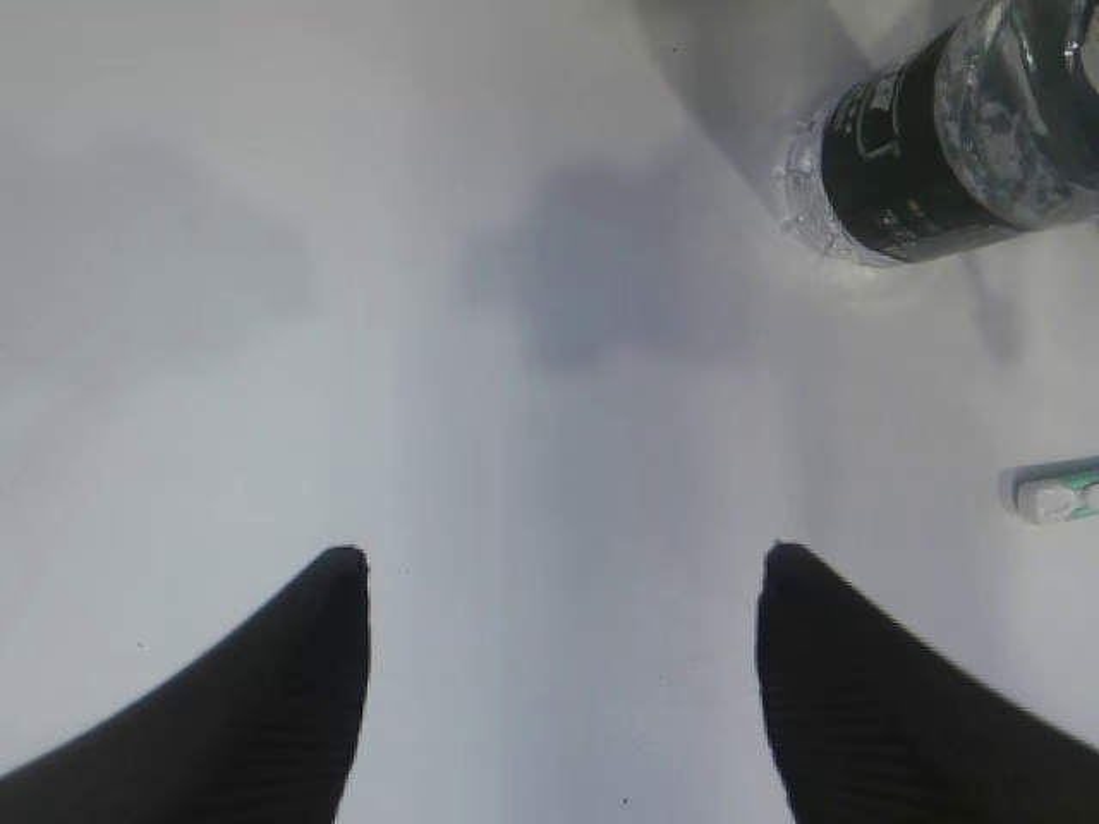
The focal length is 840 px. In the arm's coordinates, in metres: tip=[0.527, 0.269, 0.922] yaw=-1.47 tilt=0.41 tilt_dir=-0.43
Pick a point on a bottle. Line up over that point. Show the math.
Bottle: pixel (964, 150)
Going straight down, the gripper lands at: (458, 473)
Error right in the picture ≈ 0.111 m
Error up in the picture ≈ 0.086 m
Picture right, in the arm's axes = (cos(yaw), sin(yaw)) = (cos(-1.47), sin(-1.47)) = (0.101, -0.995)
Picture up, in the arm's axes = (-sin(yaw), cos(yaw)) = (0.995, 0.101)
Move = error right · picture right + error up · picture up = 0.111 · (0.101, -0.995) + 0.086 · (0.995, 0.101) = (0.097, -0.102) m
Target = tip + move = (0.527, 0.269) + (0.097, -0.102) = (0.624, 0.167) m
Distance to move = √(0.097² + (-0.102)²) = 0.141 m
Already lined up (within 0.02 m)? 0.141 ≥ 0.02, so no
